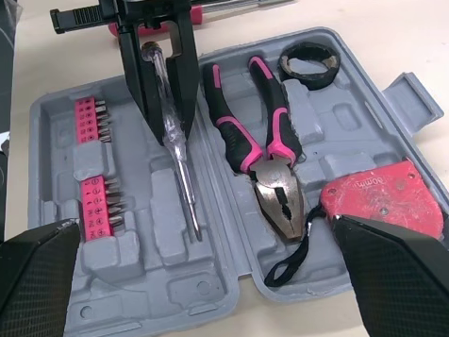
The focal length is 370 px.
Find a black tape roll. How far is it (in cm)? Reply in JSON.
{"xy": [307, 50], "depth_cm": 28.6}
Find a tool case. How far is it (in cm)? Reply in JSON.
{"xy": [147, 281], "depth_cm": 21.6}
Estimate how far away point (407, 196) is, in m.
0.21
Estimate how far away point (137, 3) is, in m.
0.19
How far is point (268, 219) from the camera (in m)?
0.22
